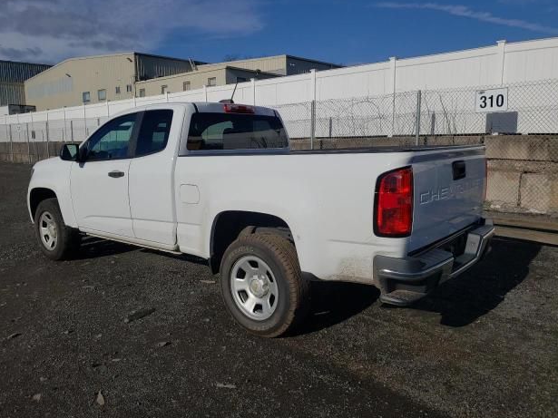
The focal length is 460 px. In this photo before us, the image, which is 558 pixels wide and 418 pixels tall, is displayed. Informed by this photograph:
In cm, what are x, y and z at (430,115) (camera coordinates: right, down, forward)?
(356, -219, 1082)

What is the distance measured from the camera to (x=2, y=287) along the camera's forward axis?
508 cm

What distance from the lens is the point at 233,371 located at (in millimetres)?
3225

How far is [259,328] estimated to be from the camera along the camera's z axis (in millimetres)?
3660

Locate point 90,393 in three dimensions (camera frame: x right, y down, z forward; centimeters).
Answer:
(-122, 119, 298)

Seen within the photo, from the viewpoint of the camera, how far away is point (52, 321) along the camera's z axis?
13.5 feet

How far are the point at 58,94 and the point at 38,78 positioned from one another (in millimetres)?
5674

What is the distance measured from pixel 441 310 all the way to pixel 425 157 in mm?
1790

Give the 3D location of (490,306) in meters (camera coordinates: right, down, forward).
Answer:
(2.00, 0.92, 4.37)

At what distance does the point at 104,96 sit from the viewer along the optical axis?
42327 mm

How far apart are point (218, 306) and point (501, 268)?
3425 millimetres

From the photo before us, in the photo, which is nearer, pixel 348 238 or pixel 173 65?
pixel 348 238

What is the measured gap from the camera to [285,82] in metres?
16.3

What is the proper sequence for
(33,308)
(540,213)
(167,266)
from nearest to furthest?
(33,308)
(167,266)
(540,213)

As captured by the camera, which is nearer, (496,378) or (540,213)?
(496,378)

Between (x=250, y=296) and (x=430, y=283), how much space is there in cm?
144

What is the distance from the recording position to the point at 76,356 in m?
3.45

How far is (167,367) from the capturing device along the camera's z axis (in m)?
3.28

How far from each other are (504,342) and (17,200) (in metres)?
12.5

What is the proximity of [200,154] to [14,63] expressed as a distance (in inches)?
2802

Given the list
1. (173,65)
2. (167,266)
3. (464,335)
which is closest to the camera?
(464,335)

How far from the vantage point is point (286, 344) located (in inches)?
142

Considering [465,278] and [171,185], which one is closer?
[171,185]
